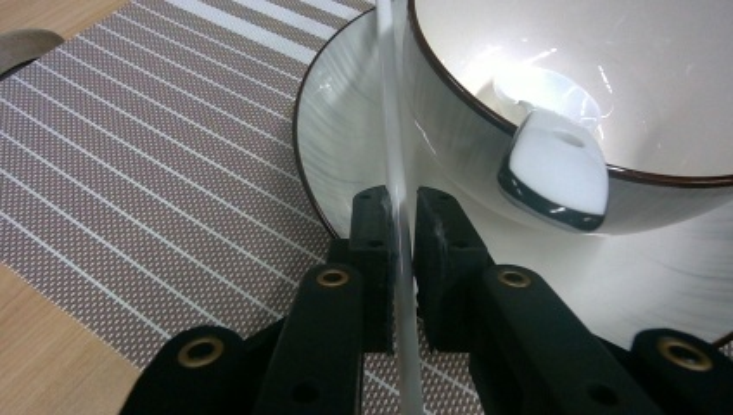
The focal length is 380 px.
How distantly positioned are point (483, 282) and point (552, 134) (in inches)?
1.18

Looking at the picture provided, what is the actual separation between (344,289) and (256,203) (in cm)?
9.9

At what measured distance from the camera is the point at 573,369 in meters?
0.05

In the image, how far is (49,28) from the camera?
0.684 ft

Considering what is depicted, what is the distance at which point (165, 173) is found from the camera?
162 millimetres

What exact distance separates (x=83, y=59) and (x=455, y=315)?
0.23 m

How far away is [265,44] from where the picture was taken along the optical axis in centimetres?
20.7

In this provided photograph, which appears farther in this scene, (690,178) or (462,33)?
(462,33)

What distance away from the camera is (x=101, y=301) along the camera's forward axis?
0.438 feet

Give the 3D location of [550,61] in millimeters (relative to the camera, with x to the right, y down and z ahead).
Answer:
(73, -58, 148)

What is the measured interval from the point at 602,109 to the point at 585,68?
18 mm

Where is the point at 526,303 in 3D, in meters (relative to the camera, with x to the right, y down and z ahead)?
(0.027, 0.016, 0.063)

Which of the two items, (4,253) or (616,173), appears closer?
(616,173)

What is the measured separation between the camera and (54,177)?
0.16 metres

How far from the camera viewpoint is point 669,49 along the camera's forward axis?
13.1 centimetres

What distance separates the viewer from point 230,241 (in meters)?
0.15

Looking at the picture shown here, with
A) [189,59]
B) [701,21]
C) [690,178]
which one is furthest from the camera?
[189,59]

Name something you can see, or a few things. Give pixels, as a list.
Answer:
- thin white stick (391, 104)
